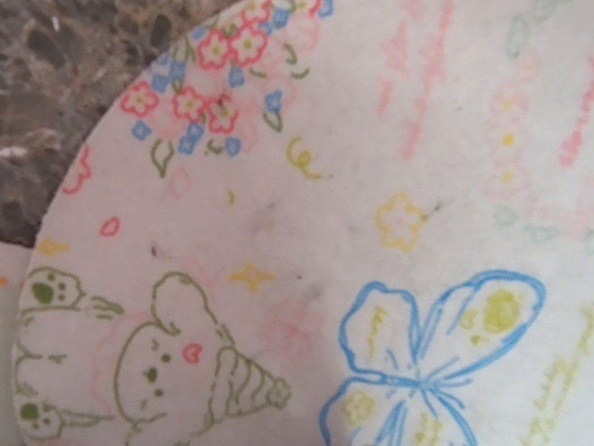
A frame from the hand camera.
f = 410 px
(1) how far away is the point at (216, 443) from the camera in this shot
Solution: 3.6in
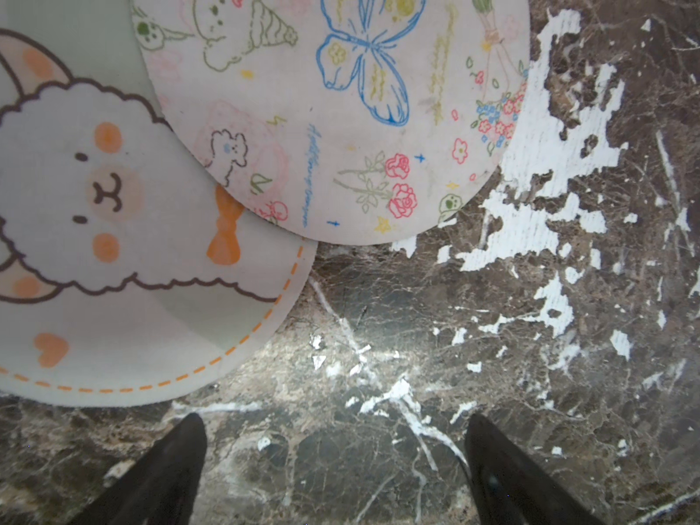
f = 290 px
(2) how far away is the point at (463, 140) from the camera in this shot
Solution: 6.1in
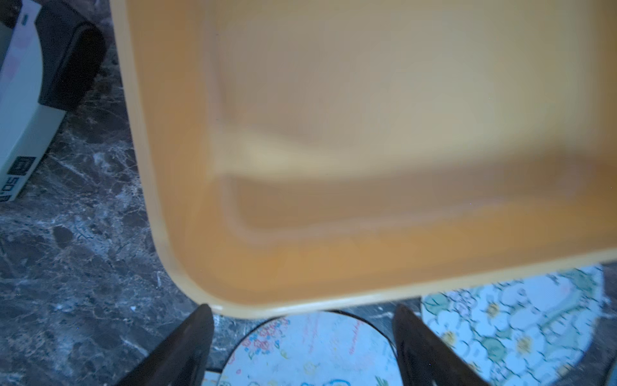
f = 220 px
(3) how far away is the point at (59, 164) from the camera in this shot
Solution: 6.8in
